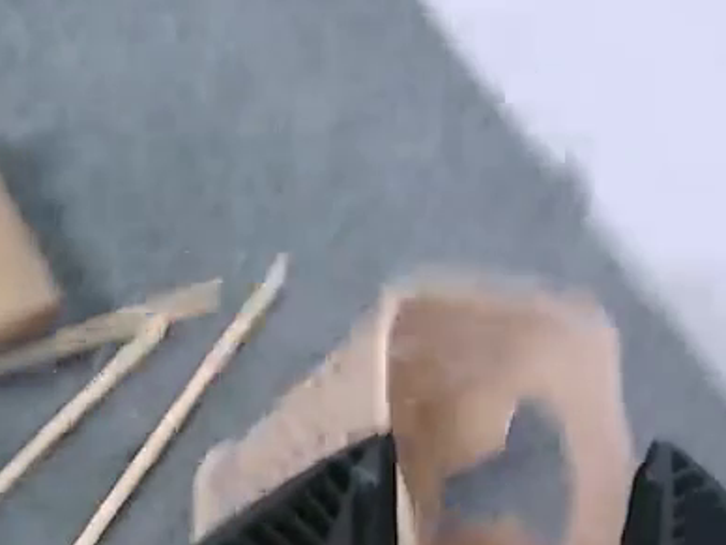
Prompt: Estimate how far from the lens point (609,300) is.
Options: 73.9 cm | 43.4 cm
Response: 43.4 cm

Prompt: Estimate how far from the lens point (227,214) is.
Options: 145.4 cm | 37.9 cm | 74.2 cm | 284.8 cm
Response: 37.9 cm

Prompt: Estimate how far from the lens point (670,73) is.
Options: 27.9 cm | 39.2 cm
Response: 39.2 cm

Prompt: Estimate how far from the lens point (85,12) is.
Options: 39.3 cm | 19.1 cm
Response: 39.3 cm

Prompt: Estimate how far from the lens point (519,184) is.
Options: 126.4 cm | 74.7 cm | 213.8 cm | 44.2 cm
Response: 44.2 cm

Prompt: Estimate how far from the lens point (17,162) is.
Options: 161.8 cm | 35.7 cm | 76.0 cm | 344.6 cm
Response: 35.7 cm

